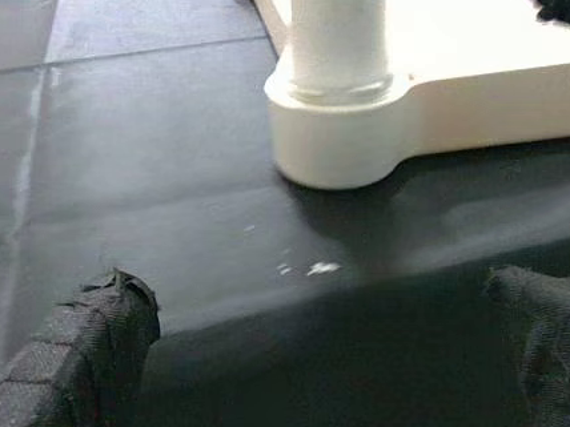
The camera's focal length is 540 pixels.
I'm wondering how far pixel (529, 278) is from pixel (561, 297). In mm, please.

approx. 10 millimeters

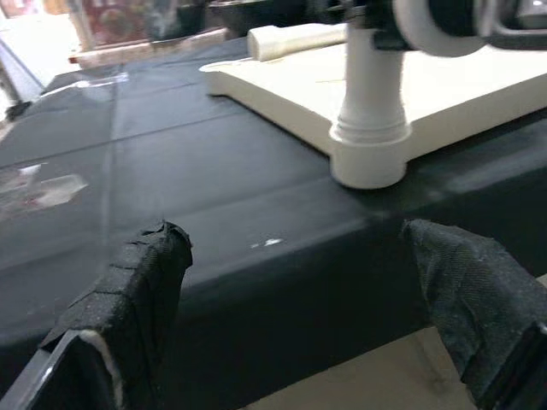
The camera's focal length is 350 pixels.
I'm wondering how far pixel (454, 133) is from pixel (385, 130). In mm, please.

approx. 69 millimeters

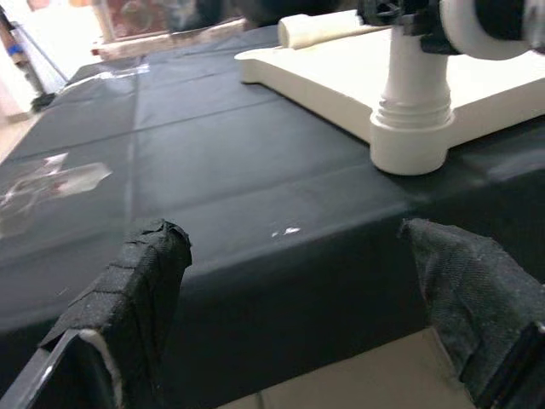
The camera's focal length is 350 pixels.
I'm wondering how far pixel (513, 155) is from pixel (106, 99). In mm, please.

approx. 541 millimeters

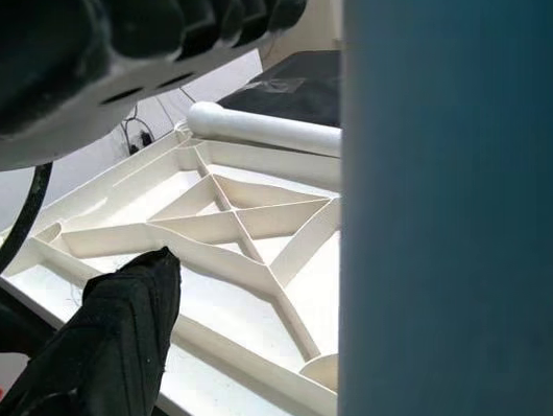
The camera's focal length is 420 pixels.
I'm wondering how far pixel (50, 18) is from pixel (504, 105). In mm, please.

approx. 50 millimeters

